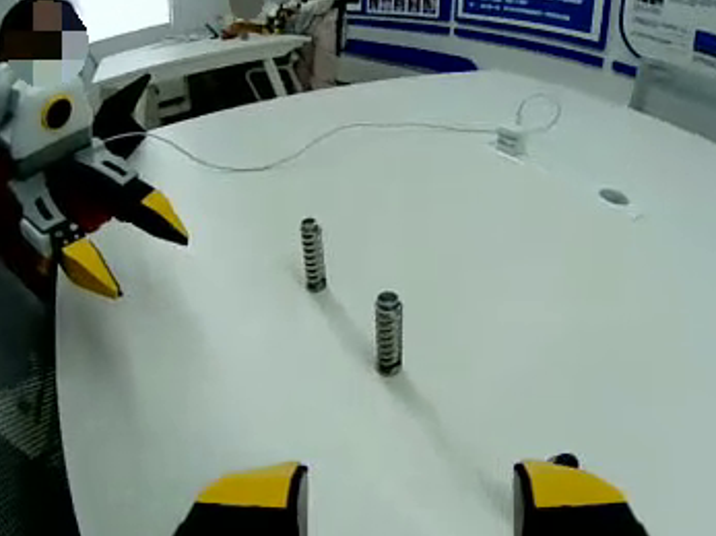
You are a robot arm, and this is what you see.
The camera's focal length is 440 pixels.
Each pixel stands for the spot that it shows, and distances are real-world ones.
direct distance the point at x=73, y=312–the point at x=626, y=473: 42.9 cm
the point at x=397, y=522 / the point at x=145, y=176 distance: 55.8 cm
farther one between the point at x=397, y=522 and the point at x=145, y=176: the point at x=145, y=176
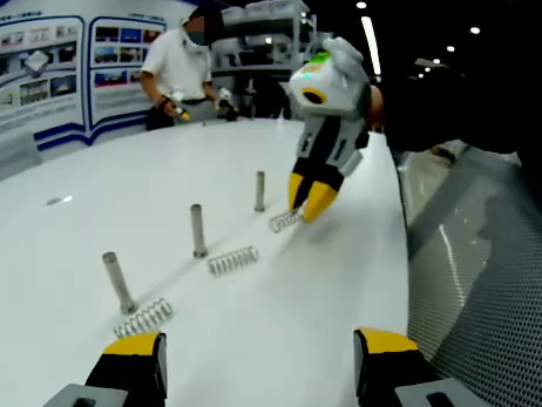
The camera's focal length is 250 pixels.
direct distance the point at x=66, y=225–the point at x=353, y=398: 41.6 cm
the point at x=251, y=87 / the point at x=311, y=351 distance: 283.9 cm
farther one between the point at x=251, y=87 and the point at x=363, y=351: the point at x=251, y=87
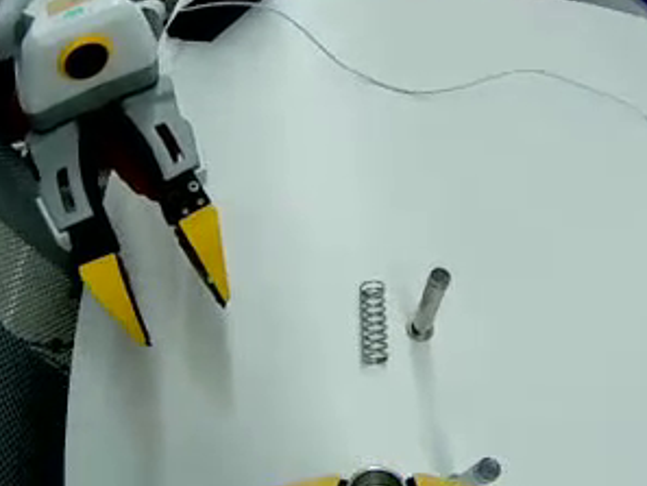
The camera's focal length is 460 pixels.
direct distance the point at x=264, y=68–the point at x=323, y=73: 6.5 cm
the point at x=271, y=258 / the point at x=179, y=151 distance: 10.6 cm
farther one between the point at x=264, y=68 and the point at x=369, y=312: the point at x=264, y=68
